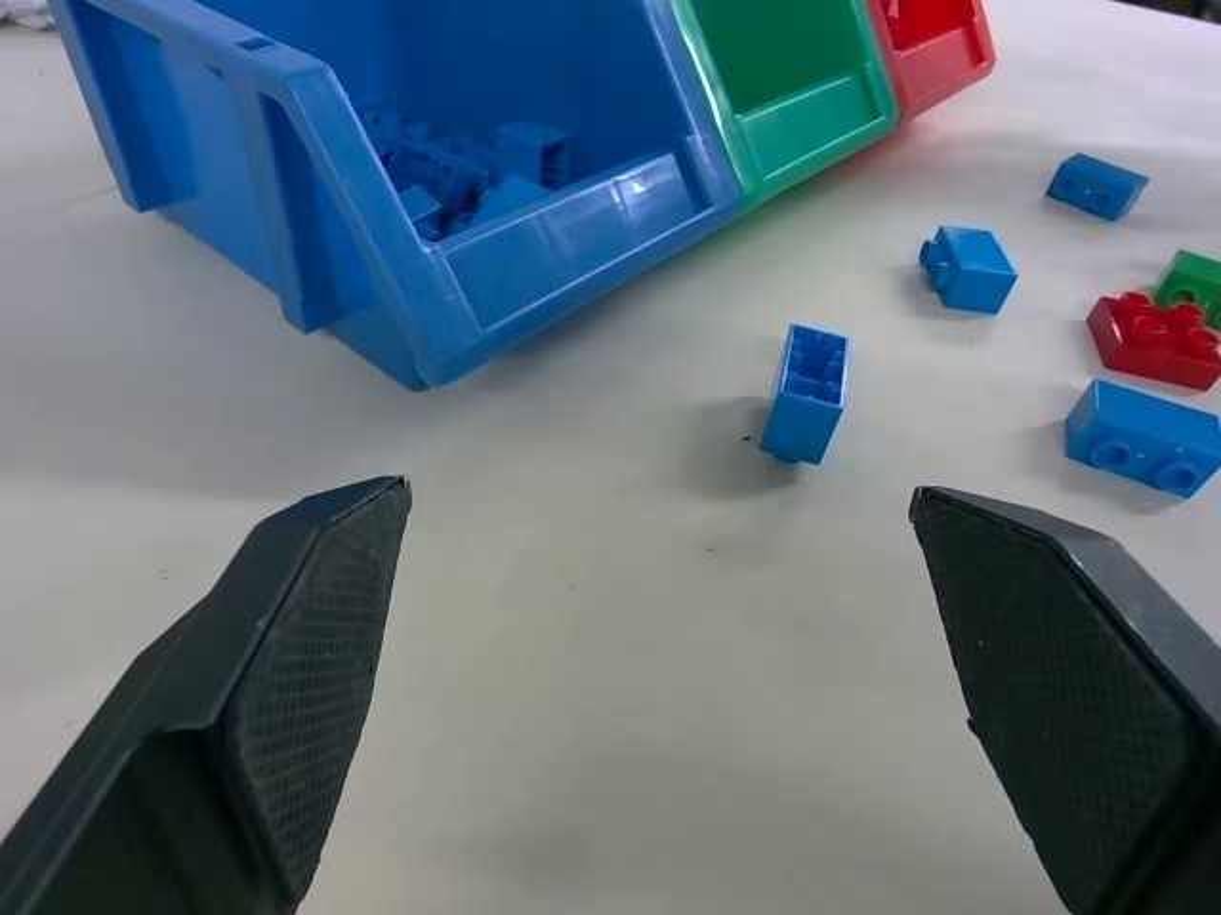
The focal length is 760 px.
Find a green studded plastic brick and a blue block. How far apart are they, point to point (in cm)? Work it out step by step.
Green studded plastic brick: pixel (1193, 275), depth ~ 26.7 cm
Blue block: pixel (1158, 443), depth ~ 19.6 cm
Difference in the image plane ~ 9.0 cm
Depth difference = 26.7 - 19.6 = 7.1 cm
Total distance = sqrt(difference in the image plane**2 + depth difference**2) = sqrt(9.0**2 + 7.1**2) = 11.5 cm
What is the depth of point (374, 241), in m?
0.151
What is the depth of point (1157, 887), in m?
0.061
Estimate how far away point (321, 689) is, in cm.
7.1
